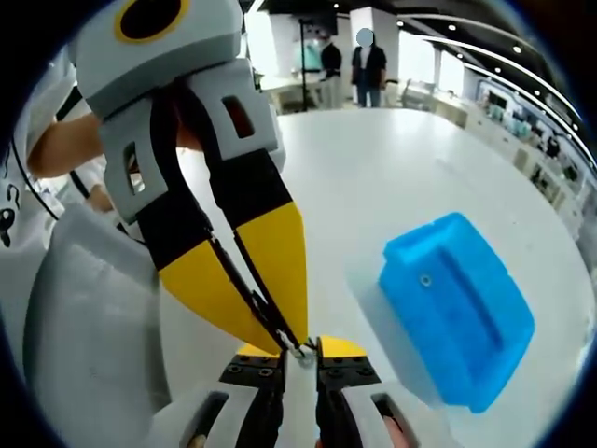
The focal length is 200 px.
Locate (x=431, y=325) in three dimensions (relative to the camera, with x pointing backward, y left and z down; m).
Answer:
(-0.120, -0.102, 0.069)

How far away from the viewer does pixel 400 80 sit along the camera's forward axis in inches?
81.62

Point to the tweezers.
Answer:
(243, 274)

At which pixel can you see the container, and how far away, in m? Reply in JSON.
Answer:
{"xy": [457, 308], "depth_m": 0.155}

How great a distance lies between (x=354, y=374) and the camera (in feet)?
0.208

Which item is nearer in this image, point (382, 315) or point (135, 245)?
point (382, 315)

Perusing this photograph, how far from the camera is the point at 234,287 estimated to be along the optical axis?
0.061 meters

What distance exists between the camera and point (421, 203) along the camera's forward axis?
0.872ft

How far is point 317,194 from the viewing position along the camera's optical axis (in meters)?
0.290

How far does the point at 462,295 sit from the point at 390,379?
12.5 cm

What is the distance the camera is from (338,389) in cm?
5.5

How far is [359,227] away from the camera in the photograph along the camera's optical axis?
0.243 metres

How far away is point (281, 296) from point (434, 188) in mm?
352

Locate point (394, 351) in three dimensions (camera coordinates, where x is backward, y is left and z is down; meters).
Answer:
(-0.144, -0.084, 0.104)

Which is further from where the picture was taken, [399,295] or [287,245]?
[399,295]

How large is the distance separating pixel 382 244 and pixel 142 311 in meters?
0.317

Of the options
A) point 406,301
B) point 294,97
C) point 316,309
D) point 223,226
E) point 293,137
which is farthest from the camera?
point 294,97

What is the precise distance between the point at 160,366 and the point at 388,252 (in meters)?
0.259

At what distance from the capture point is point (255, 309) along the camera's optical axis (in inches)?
2.60
